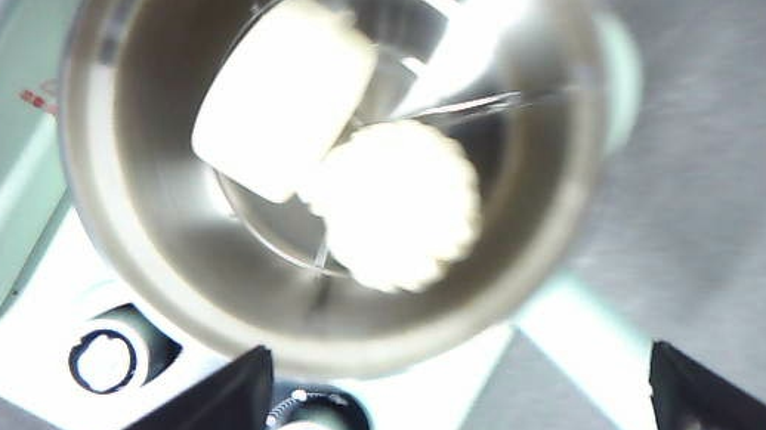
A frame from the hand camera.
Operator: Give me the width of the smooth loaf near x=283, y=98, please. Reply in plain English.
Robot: A grasp on the smooth loaf near x=283, y=98 requires a jaw opening of about 39 mm.
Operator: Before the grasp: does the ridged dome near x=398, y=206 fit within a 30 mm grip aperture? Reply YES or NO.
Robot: NO
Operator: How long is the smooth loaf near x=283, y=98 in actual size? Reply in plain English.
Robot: The estimated length of the smooth loaf near x=283, y=98 is 63 mm.
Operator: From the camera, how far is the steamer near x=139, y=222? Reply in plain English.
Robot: The steamer near x=139, y=222 has a depth from the camera of 192 mm.
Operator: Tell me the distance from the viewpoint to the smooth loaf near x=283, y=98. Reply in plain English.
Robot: Seen from the camera, the smooth loaf near x=283, y=98 lies at a depth of 192 mm.
